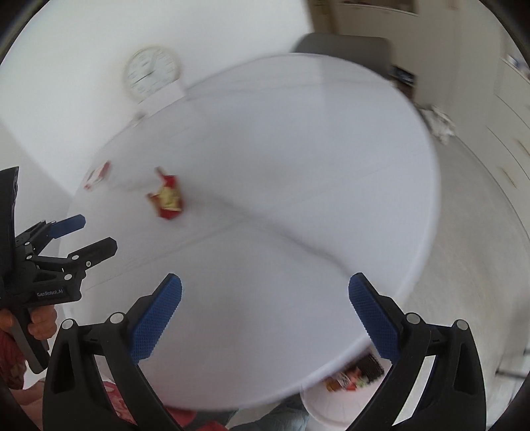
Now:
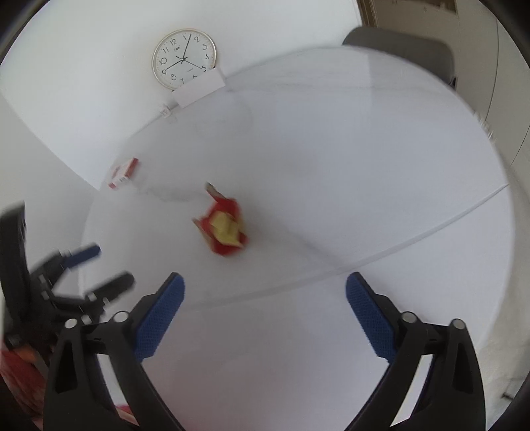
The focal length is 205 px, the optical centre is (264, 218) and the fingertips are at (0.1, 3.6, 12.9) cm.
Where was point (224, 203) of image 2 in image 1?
[168, 178]
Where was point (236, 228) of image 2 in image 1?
[177, 197]
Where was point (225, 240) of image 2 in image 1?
[167, 206]
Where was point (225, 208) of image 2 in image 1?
[168, 183]
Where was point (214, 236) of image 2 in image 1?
[159, 204]
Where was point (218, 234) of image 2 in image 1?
[163, 203]
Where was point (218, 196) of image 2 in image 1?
[165, 175]
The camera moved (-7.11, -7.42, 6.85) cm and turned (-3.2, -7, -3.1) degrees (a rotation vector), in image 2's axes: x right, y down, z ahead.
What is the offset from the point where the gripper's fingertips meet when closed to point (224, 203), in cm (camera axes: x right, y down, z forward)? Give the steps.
In image 1: (168, 178)
Lens distortion: too large to triangulate
Estimated depth ≈ 28.3 cm
Right of the camera = (x − centre x) × depth / focal length = (224 − 264) × 28.3 / 205 = -5.5 cm
Down from the camera = (y − centre y) × depth / focal length = (203 − 218) × 28.3 / 205 = -2.1 cm
From the fingertips = (right, down, depth) − fingertips = (-5.5, -2.1, 28.3) − (0.1, 3.6, 12.9) = (-5.6, -5.7, 15.4) cm
Would closing now pinch that exact spot? no
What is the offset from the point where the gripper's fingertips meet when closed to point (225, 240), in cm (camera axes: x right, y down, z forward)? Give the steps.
In image 1: (167, 206)
Lens distortion: small
With the camera's turn undone = (167, 206) rotated by (3.2, 7, 3.1) degrees = (197, 191)
Parallax in y = 191 − 240 = -49 px
Pixels from centre = 191 − 218 = -27 px
Depth = (focal length × move down − pixels from centre × move ahead) / parallax = (205 × (-7.42) − (-27) × 6.85) / (-49) = (-1521.1 − (-184.95)) / (-49) = -1336.15 / (-49) = 27.3 cm
Right of the camera ≈ -5.3 cm
Down from the camera ≈ 3.1 cm
From the fingertips = (right, down, depth) − fingertips = (-5.3, 3.1, 27.3) − (0.1, 3.6, 12.9) = (-5.4, -0.5, 14.4) cm
Would closing now pinch that exact spot? no
